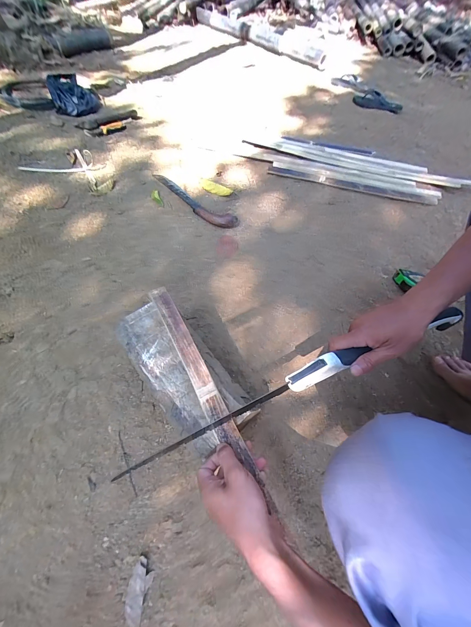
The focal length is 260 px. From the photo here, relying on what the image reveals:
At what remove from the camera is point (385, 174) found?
100.6cm

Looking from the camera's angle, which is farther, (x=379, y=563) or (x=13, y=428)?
(x=13, y=428)

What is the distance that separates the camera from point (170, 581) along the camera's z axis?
1.274 feet

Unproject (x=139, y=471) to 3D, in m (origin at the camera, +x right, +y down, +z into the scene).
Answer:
(-0.172, 0.285, 0.460)

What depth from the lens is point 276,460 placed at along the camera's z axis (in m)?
0.48

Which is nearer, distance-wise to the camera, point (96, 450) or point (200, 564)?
point (200, 564)

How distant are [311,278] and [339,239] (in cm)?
21.2

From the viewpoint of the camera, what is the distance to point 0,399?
0.52 metres

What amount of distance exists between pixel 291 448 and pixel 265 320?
29.2 cm

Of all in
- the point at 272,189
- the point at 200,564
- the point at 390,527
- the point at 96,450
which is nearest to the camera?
the point at 390,527

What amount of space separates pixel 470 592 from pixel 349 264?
2.430 ft

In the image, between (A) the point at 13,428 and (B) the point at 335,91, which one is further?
(B) the point at 335,91

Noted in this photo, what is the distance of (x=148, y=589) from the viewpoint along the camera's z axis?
0.38 m

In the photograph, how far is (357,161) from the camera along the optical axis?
40.74 inches

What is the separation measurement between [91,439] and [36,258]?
0.55m

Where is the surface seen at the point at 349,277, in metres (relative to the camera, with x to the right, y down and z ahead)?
(0.329, -0.105, 0.744)

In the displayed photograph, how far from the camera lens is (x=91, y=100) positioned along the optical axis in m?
1.37

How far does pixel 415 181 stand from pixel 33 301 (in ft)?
4.42

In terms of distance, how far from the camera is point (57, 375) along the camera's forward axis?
0.54 metres

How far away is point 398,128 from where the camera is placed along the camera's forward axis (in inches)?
49.63

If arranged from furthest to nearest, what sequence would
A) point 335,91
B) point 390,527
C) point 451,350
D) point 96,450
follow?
point 335,91, point 451,350, point 96,450, point 390,527

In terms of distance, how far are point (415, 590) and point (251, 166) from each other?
1.16 m

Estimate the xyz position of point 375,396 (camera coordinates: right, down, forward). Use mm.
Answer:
(306, 183, 562)
